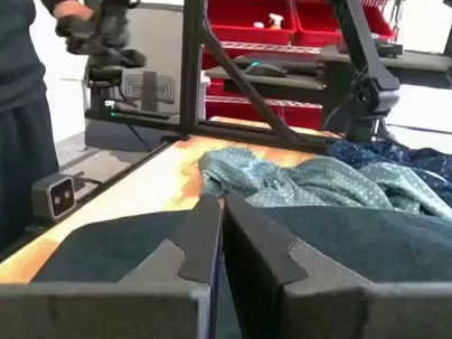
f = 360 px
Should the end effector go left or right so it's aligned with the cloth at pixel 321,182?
right
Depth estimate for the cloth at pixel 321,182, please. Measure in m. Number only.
0.435
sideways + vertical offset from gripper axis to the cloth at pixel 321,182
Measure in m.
0.147 to the right, then 0.136 down
